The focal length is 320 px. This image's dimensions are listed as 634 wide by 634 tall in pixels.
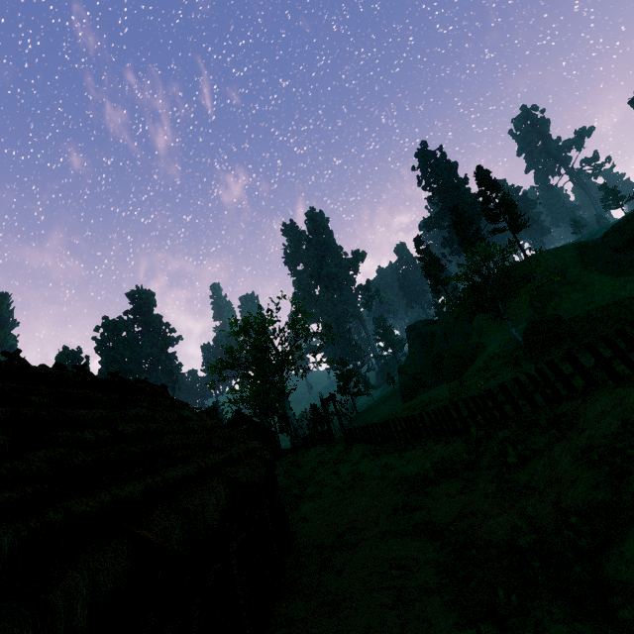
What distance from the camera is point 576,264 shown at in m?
36.8

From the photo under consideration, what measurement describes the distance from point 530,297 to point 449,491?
36540 mm

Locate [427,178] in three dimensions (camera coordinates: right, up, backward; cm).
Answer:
(2592, 3242, -7438)

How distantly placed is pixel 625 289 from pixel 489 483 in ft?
106

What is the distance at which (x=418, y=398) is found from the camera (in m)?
41.8

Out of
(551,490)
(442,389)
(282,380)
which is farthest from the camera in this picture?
(442,389)

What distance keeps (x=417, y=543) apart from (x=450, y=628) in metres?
3.70

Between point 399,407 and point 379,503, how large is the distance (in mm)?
30023

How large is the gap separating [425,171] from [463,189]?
9826mm

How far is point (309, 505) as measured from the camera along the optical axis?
631 inches

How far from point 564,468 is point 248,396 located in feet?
167

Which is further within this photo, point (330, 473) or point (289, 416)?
point (289, 416)

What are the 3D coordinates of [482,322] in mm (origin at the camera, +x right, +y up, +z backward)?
(23996, -788, -45844)

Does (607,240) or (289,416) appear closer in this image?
(289,416)

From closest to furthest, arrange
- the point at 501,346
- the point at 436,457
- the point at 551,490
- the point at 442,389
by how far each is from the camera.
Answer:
the point at 551,490 < the point at 436,457 < the point at 501,346 < the point at 442,389

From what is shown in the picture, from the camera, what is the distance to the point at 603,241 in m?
35.7

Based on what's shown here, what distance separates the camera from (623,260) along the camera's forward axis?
1244 inches

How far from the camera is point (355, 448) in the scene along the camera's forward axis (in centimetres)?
2097

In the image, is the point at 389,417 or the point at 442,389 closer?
the point at 389,417

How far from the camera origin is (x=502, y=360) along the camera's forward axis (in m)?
30.5

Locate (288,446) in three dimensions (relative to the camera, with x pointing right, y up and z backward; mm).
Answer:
(-6841, -31325, -76812)

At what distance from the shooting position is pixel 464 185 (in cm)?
7150

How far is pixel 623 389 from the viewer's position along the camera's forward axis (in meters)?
7.77
